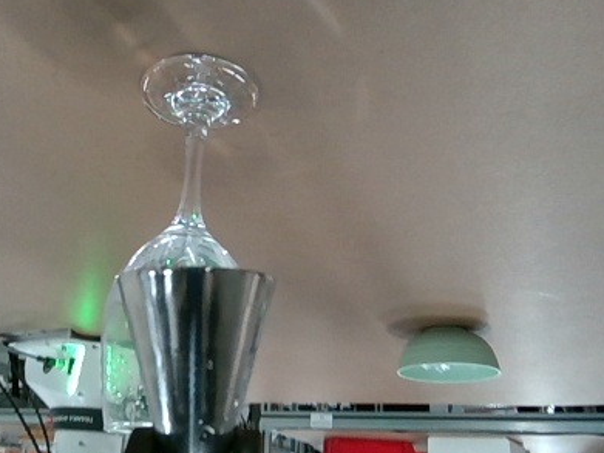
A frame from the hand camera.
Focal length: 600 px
[request] Work out how far the small metal measuring cup at x=195, y=347 is from the camera's viewpoint. I need it in centimeters.
[reply] 13.4cm from the camera.
[request] Tell me if the surface at x=104, y=190 is nearer to the camera than 27cm.
[reply] nope
[request] i need the depth for the surface at x=291, y=19
I need it in centimeters.
[reply] It's roughly 30.3cm from the lens.
[request] Tell me the distance from the viewpoint to the surface at x=475, y=175. I need it in centimeters.
[reply] The camera is 44.4cm from the surface at x=475, y=175.
[request] distance the surface at x=553, y=172 and the small metal measuring cup at x=195, y=347
I need it in centimeters.
[reply] That's roughly 36.9cm.
[request] Straight-line distance, the surface at x=30, y=57 to the surface at x=475, y=175 (centimeters)?
[reply] My estimate is 30.4cm.
[request] Range to the surface at x=535, y=277 (centimeters)?
[reply] Close to 63.5cm.
[request] depth from camera for the surface at x=30, y=57
I need it in centimeters.
[reply] It's roughly 32.4cm from the lens.
